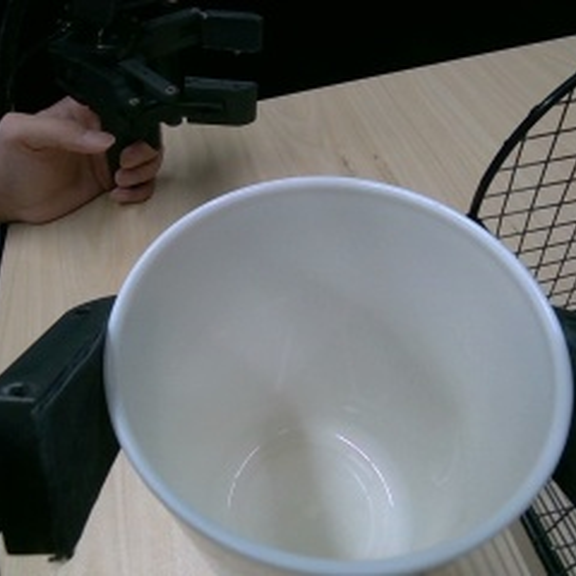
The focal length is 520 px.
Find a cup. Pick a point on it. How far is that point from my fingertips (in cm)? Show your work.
Where the fingertips would meet: pixel (309, 318), depth: about 11.2 cm
Cup: pixel (337, 373), depth: about 12.4 cm
Forward = object depth - fingertip depth = 12.4 - 11.2 = 1.2 cm
Right of the fingertips: about 0.8 cm
Down from the fingertips: about 1.4 cm
Total distance = sqrt(forward^2 + right^2 + down^2) = sqrt(1.2^2 + 0.8^2 + 1.4^2) = 2.0 cm
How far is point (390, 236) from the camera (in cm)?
9.1
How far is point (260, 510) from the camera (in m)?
0.119
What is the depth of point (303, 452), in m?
0.134
